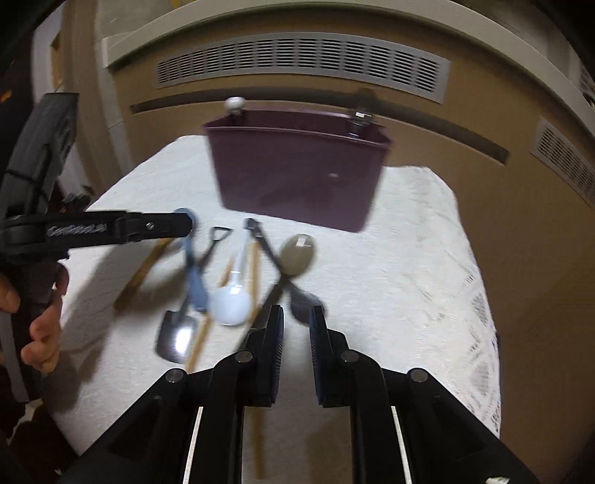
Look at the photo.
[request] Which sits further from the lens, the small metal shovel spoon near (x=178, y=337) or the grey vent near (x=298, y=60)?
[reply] grey vent
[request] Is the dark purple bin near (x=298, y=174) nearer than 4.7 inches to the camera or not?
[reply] No
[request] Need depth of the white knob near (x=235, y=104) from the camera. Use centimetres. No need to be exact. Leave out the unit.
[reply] 22
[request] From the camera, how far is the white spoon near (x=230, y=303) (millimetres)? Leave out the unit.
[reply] 184
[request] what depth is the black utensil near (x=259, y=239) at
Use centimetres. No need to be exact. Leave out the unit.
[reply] 23
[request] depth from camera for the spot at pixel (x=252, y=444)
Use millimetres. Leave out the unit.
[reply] 111
